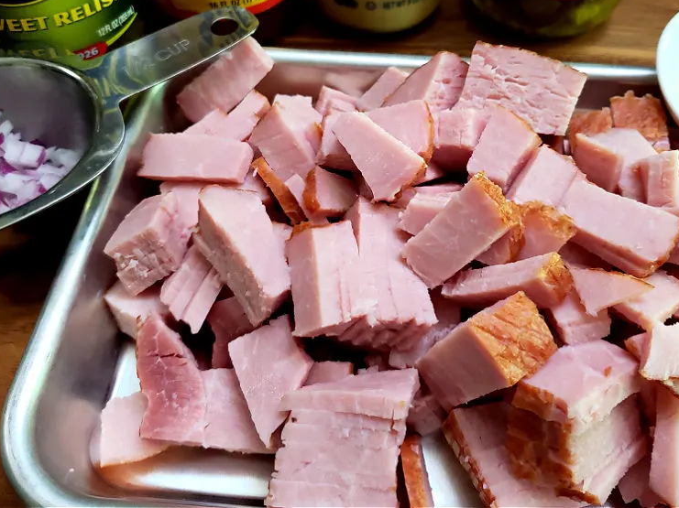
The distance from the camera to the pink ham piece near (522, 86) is 33.8 centimeters.
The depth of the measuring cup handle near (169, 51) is 33.8 centimeters.
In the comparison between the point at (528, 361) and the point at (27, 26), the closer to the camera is the point at (528, 361).
